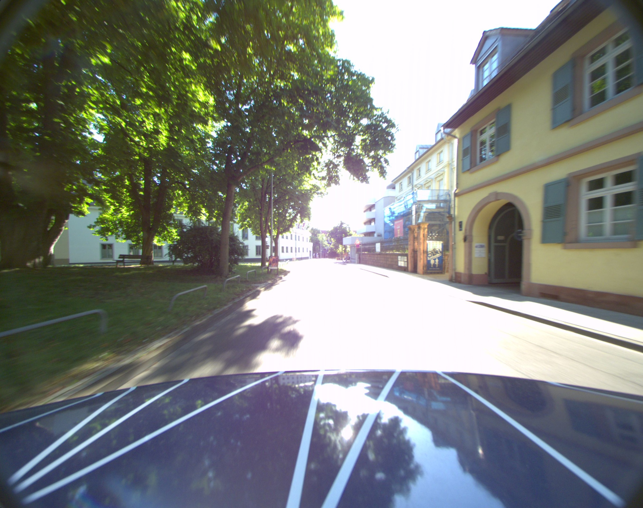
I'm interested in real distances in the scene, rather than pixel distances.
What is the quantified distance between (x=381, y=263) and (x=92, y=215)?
33.9 m

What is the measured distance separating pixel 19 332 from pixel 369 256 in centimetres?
2670

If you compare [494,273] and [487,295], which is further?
[494,273]

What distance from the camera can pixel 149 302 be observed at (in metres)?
6.61

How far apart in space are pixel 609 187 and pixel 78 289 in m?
15.2

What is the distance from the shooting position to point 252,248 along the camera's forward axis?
4020 cm

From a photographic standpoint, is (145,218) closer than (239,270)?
No

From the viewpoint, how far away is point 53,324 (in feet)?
14.2

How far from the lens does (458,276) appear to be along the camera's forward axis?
11.2 meters

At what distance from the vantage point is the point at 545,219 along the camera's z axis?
280 inches

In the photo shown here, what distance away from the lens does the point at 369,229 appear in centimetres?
4640

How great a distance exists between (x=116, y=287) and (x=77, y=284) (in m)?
1.04

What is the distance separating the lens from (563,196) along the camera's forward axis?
21.7ft

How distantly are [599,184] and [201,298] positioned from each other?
1279 centimetres

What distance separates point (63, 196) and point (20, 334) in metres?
8.52

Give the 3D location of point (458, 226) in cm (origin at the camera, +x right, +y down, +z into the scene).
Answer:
(676, -150, 1124)

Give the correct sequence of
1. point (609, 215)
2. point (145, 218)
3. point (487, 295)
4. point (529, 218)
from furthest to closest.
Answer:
point (145, 218)
point (487, 295)
point (529, 218)
point (609, 215)

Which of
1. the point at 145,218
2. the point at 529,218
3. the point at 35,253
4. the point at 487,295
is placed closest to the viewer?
the point at 529,218

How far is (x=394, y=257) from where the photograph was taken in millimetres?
19992

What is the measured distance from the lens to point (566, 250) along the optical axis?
6.54 meters

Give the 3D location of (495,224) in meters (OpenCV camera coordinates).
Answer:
(8.00, -1.48, 10.46)

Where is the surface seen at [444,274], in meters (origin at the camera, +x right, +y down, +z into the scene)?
(8.23, 1.19, 15.25)

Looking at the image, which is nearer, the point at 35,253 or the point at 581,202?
the point at 581,202
